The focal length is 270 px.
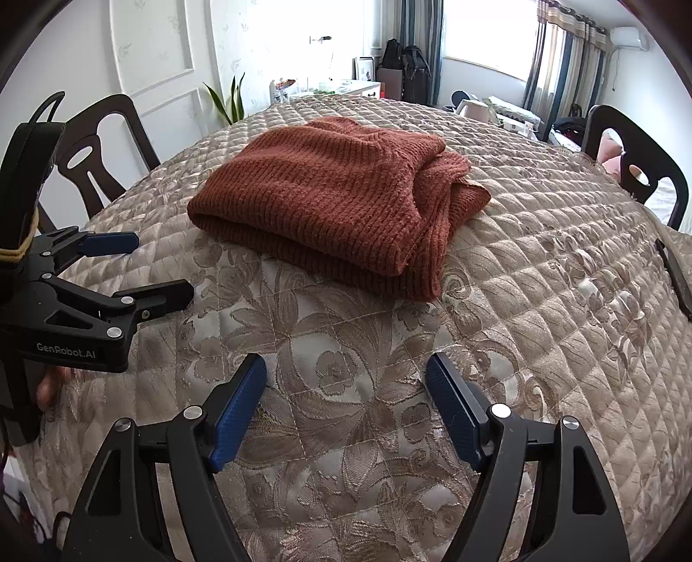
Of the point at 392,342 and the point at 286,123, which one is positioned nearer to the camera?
the point at 392,342

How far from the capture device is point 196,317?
0.421ft

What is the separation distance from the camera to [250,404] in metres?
0.09

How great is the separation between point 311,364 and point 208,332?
5.7 centimetres

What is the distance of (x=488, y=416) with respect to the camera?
0.220 feet

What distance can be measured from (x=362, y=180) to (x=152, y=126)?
1.43m

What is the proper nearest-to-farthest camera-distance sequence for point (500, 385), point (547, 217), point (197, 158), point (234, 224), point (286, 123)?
point (500, 385), point (234, 224), point (547, 217), point (197, 158), point (286, 123)

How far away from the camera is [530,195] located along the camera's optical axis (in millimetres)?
209

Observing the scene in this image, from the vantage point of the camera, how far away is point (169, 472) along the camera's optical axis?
7.5 cm

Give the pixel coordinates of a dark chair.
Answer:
(636, 173)

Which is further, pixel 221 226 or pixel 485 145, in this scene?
pixel 485 145

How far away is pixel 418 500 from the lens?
0.08m

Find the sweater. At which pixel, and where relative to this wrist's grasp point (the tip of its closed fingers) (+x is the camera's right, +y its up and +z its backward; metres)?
(333, 199), offset (-0.007, 0.082, -0.001)

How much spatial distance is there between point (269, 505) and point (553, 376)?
0.15 metres

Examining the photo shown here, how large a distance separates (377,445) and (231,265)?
12.6cm

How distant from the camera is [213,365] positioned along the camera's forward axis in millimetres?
112

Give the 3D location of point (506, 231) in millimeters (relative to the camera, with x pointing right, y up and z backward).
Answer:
(125, 44, -174)

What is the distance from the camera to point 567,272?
14.8 centimetres

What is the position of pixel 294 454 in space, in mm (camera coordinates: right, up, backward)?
(-20, -66, -89)
